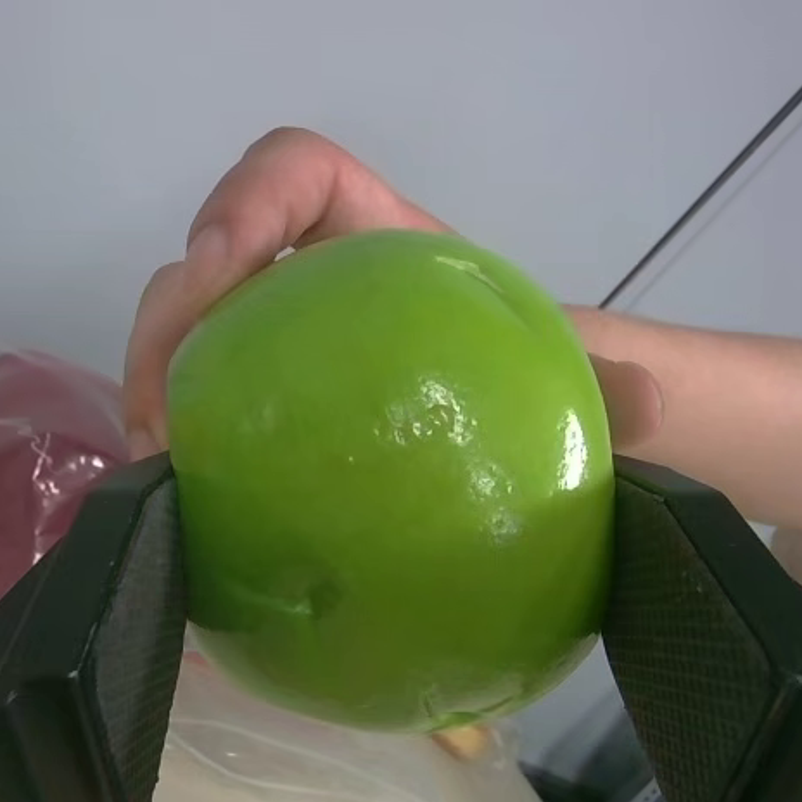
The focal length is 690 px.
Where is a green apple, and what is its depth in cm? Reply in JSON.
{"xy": [391, 476], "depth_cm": 8.2}
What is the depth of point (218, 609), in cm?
9.0
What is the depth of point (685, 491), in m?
0.081
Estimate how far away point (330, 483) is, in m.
0.083
